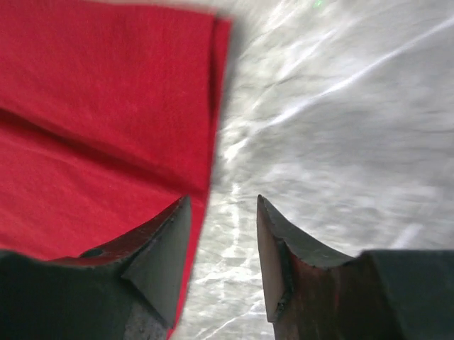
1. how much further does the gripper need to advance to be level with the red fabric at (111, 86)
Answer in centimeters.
~5.6 cm.
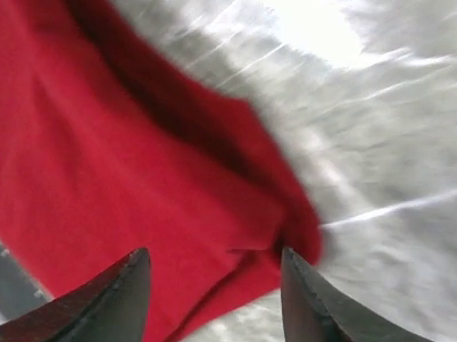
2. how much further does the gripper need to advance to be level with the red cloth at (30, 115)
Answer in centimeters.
~11.4 cm.
